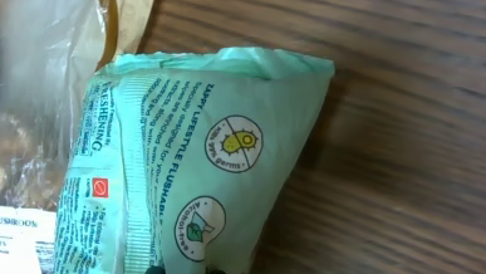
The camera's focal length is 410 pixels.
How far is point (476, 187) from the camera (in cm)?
11.9
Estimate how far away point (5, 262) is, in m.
0.15
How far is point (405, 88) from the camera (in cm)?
12.4
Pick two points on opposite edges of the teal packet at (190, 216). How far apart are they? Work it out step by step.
Physical span ≈ 5.4 cm
Endpoints: (64, 186), (259, 233)
Span in pixels = √((259 - 64)² + (233 - 186)²) = 201 px
